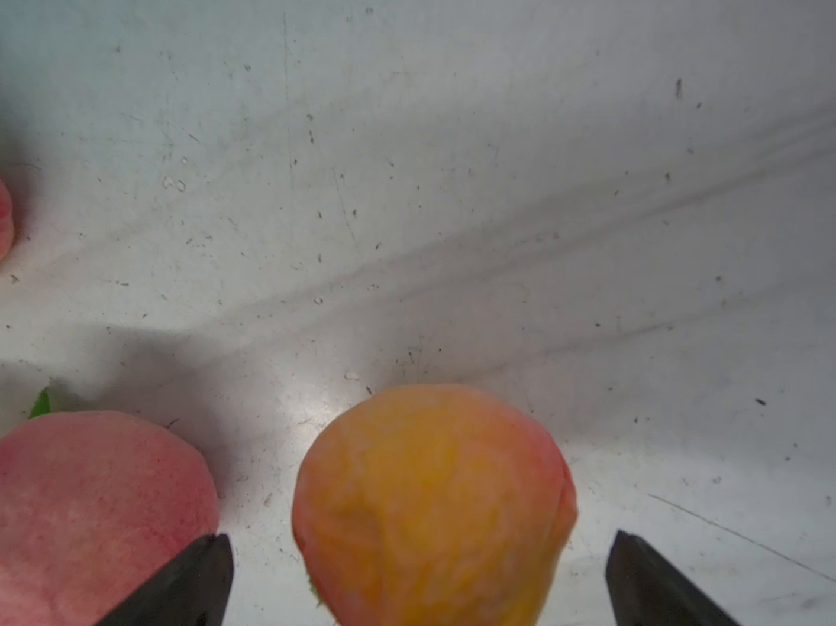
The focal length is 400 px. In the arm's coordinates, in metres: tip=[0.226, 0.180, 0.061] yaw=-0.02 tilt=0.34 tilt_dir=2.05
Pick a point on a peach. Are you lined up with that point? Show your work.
Peach: at (436, 495)
Where the gripper would land: (425, 558)
Offset right in the picture ≈ 0.004 m
Offset up in the picture ≈ 0.021 m
Picture right, in the arm's axes = (cos(yaw), sin(yaw)) = (cos(-0.02), sin(-0.02)) = (1.000, -0.020)
Picture up, in the arm's axes = (-sin(yaw), cos(yaw)) = (0.020, 1.000)
Move = offset right × picture right + offset up × picture up = 0.004 × (1.000, -0.020) + 0.021 × (0.020, 1.000) = (0.004, 0.021) m
Goal = tip + move = (0.226, 0.180) + (0.004, 0.021) = (0.230, 0.201) m
Distance to move = √(0.004² + 0.021²) = 0.021 m
Lined up (within 0.02 m)? 0.021 ≥ 0.02, so no
